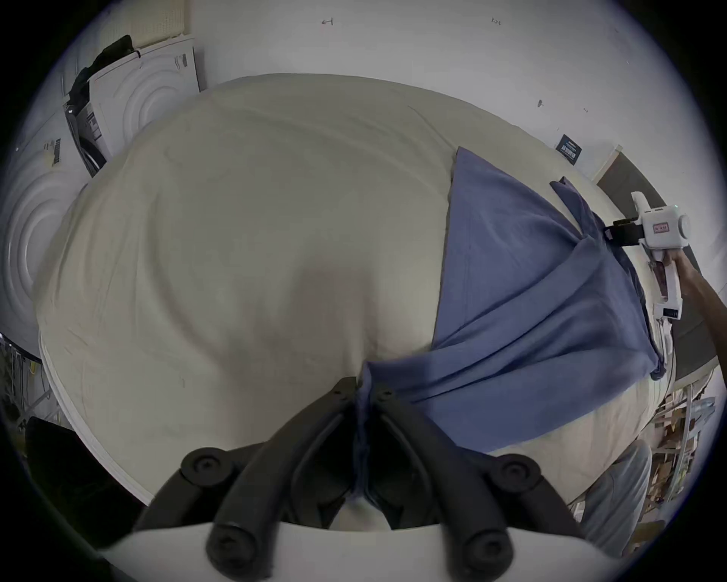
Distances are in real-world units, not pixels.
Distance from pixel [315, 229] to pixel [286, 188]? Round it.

2 inches.

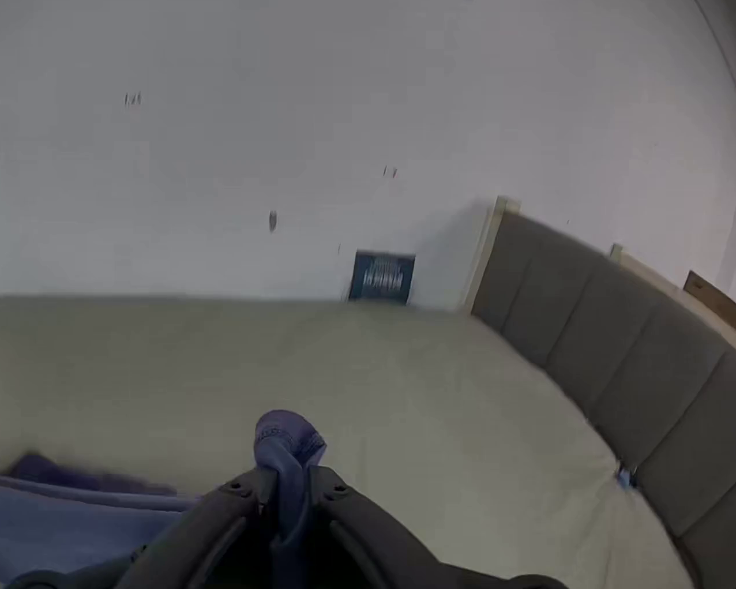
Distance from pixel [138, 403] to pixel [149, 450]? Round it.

4 inches.

